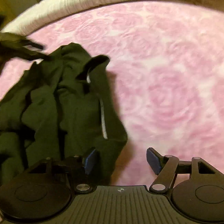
Camera distance of the spot at (100, 17)?
Options: 38 cm | 76 cm
38 cm
Give me the range from the camera to the pink blanket at pixel (181, 86).
Options: 22 cm | 46 cm
22 cm
How far off is the spot at (186, 203) from whoever took this picture?
Options: 4 cm | 7 cm
4 cm
How much distance separates the camera from the spot at (138, 76)?
Options: 8 cm | 44 cm | 25 cm | 14 cm
25 cm
is the spot at (112, 87) more distant from the lens than the spot at (183, 97)
Options: Yes | No
Yes
what is distance between the pink blanket at pixel (181, 86) and the spot at (186, 203)
Options: 50 cm | 34 cm | 23 cm | 73 cm
23 cm
Distance between the spot at (13, 79) and the spot at (183, 97) please
Options: 52 cm | 105 cm
52 cm
